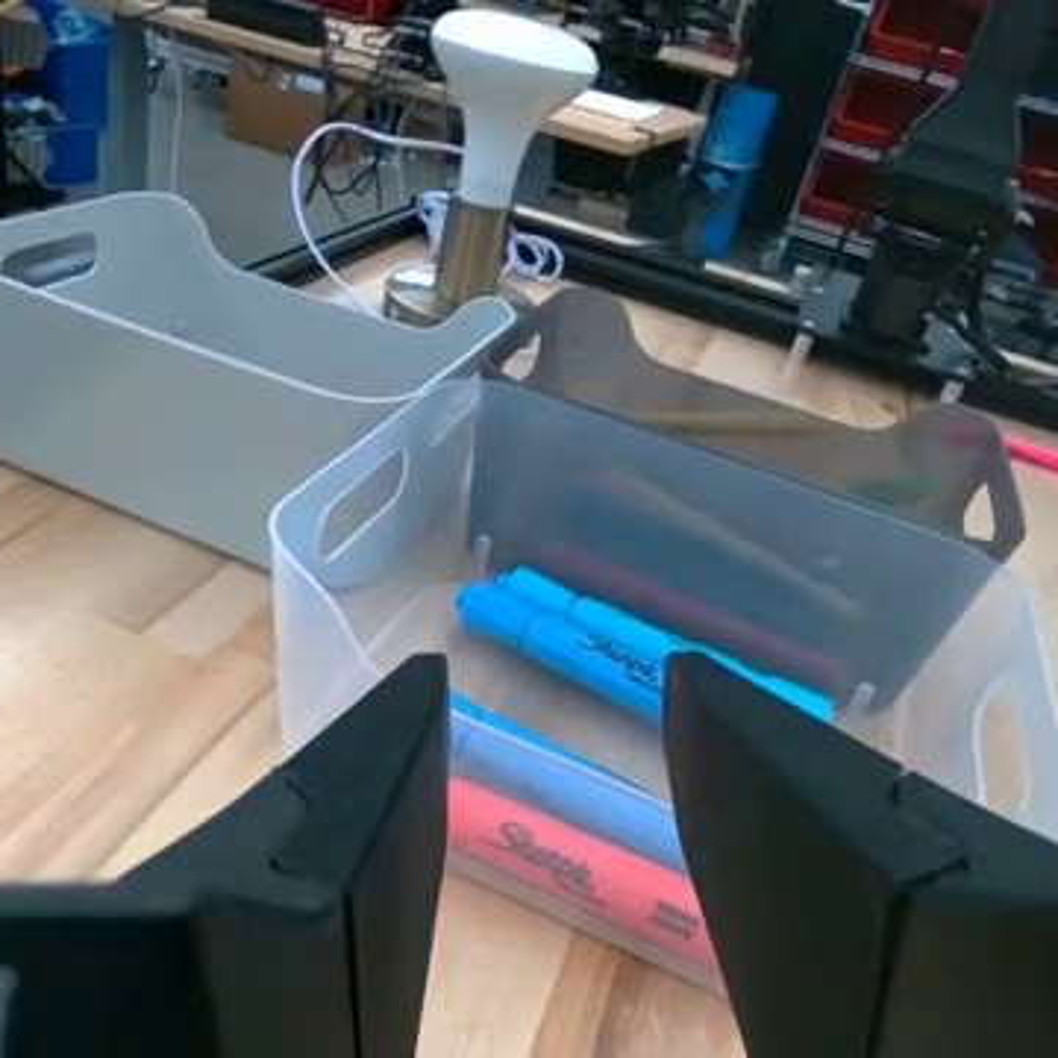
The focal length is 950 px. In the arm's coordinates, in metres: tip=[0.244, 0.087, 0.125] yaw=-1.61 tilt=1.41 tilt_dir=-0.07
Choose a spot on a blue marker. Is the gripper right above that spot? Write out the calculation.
Blue marker: pixel (539, 589)
Going straight down, the gripper lands: below the image
Offset right in the image ≈ 0.032 m
Offset up in the image ≈ 0.199 m
Image right, in the arm's axes = (cos(yaw), sin(yaw)) = (cos(-1.61), sin(-1.61)) = (-0.039, -0.999)
Image up, in the arm's axes = (-sin(yaw), cos(yaw)) = (0.999, -0.039)
Move = offset right × image right + offset up × image up = 0.032 × (-0.039, -0.999) + 0.199 × (0.999, -0.039) = (0.198, -0.040) m
New position = tip + move = (0.244, 0.087) + (0.198, -0.040) = (0.442, 0.047) m
Length of the move = √(0.198² + (-0.040)²) = 0.202 m
Lined up (within 0.02 m)? 0.202 ≥ 0.02, so no
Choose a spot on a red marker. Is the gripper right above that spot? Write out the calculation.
Red marker: pixel (577, 868)
Going straight down, the gripper lands: below the image
Offset right in the image ≈ 0.037 m
Offset up in the image ≈ 0.080 m
Image right, in the arm's axes = (cos(yaw), sin(yaw)) = (cos(-1.61), sin(-1.61)) = (-0.039, -0.999)
Image up, in the arm's axes = (-sin(yaw), cos(yaw)) = (0.999, -0.039)
Move = offset right × image right + offset up × image up = 0.037 × (-0.039, -0.999) + 0.080 × (0.999, -0.039) = (0.078, -0.040) m
New position = tip + move = (0.244, 0.087) + (0.078, -0.040) = (0.322, 0.047) m
Length of the move = √(0.078² + (-0.040)²) = 0.088 m
Lined up (within 0.02 m)? 0.088 ≥ 0.02, so no
